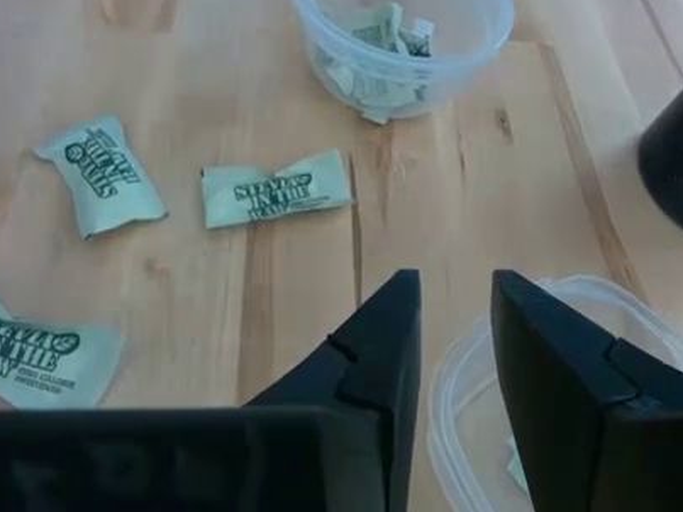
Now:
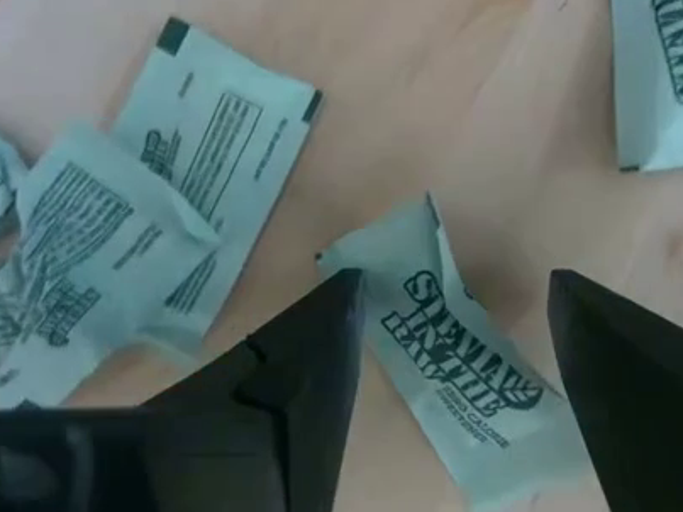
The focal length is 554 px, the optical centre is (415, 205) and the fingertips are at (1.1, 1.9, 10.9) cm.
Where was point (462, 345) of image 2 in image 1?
[18, 333]
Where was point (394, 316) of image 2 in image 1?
out of view
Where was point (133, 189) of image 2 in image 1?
out of view
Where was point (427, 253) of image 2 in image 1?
out of view
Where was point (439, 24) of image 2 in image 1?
out of view
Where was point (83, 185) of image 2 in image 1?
out of view
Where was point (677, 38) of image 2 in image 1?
[91, 173]
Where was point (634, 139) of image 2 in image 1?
[85, 223]
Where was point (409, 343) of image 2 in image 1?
out of view
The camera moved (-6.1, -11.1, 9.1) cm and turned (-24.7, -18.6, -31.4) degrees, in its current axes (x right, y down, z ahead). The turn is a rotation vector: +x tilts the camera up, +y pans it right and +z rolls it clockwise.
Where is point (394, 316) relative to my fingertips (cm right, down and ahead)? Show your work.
Match in image 1: out of view, so can't triangulate
Depth ≈ 10.3 cm
Right of the camera = (x - centre x) * depth / focal length = (394 - 415) * 10.3 / 554 = -0.4 cm
Down from the camera = (y - centre y) * depth / focal length = (316 - 205) * 10.3 / 554 = 2.1 cm
Offset = (right, down, depth) - fingertips = (-0.4, 2.1, 10.3) - (1.1, 1.9, 10.9) = (-1.5, 0.2, -0.6) cm
Between the fingers? yes
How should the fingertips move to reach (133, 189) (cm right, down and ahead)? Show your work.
Match in image 1: out of view, so can't triangulate
Depth ≈ 9.9 cm
Right of the camera = (x - centre x) * depth / focal length = (133 - 415) * 9.9 / 554 = -5.0 cm
Down from the camera = (y - centre y) * depth / focal length = (189 - 205) * 9.9 / 554 = -0.3 cm
Offset = (right, down, depth) - fingertips = (-5.0, -0.3, 9.9) - (1.1, 1.9, 10.9) = (-6.1, -2.2, -1.0) cm
Between the fingers? no
